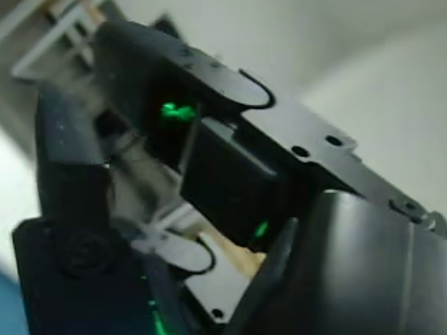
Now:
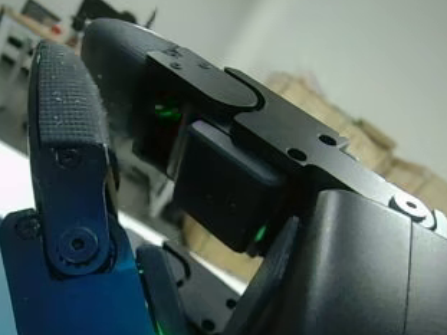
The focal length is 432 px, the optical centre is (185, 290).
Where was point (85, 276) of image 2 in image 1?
moved
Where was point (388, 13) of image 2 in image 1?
[422, 147]
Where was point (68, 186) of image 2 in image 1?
on the gripper
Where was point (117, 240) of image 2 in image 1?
on the gripper
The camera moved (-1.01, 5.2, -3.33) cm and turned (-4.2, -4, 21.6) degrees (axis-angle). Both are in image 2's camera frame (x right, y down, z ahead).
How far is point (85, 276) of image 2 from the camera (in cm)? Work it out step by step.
In image 1: it moved, so can't triangulate
Depth ~ 7.8 cm
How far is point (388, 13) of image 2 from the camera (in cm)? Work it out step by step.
In image 1: (422, 147)
Lens distortion: small
With the camera's turn undone = (422, 147) rotated by (4.2, 4, -21.6) degrees = (390, 15)
Shift in x = 390 - 388 = 2 px, too small to triangulate
Depth ~ 308.7 cm
